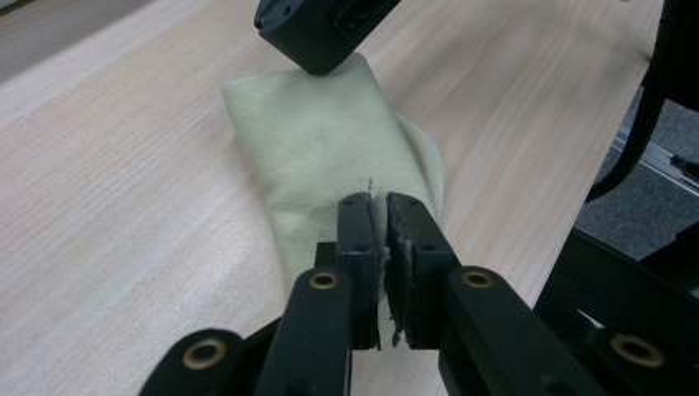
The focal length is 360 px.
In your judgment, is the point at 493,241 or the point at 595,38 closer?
the point at 493,241

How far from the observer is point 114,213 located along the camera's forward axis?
0.123 meters

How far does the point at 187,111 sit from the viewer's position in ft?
0.473

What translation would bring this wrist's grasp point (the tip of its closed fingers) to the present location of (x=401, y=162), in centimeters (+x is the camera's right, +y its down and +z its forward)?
(0.6, -1.8, -0.3)

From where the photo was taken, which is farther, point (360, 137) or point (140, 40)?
point (140, 40)

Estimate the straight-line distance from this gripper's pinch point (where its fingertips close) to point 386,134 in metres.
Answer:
0.027

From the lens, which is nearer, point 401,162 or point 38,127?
point 401,162

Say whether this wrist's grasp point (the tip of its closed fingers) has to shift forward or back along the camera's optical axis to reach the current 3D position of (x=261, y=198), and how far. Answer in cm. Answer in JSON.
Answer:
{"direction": "forward", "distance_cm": 1.9}

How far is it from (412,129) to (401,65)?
43mm

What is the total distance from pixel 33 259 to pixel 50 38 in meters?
0.098

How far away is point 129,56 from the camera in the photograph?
0.497ft

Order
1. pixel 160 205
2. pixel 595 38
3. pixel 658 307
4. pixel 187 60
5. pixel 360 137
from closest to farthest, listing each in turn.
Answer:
pixel 360 137
pixel 160 205
pixel 187 60
pixel 595 38
pixel 658 307

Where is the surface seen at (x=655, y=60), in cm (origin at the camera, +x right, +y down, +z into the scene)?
(16.4, -7.4, 19.0)

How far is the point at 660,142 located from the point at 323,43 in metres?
1.314

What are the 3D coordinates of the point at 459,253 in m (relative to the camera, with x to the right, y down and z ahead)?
(0.041, 0.021, 0.134)

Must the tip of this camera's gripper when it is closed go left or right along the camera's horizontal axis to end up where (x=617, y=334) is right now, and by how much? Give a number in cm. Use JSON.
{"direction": "right", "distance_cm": 3.4}

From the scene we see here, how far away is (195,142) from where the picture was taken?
13.9cm

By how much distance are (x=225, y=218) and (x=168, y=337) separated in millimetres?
41

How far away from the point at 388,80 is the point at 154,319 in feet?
0.436

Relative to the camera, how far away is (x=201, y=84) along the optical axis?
5.93 inches

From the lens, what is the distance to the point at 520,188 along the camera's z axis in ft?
0.490

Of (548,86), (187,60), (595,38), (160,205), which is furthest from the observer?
(595,38)

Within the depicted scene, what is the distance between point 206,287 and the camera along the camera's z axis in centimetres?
11.7

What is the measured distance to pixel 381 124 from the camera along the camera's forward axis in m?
0.108

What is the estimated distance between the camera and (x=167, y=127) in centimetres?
14.0

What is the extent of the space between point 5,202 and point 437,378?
15.5 centimetres

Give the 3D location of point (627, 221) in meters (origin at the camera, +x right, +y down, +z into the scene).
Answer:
(0.714, 0.061, 0.913)
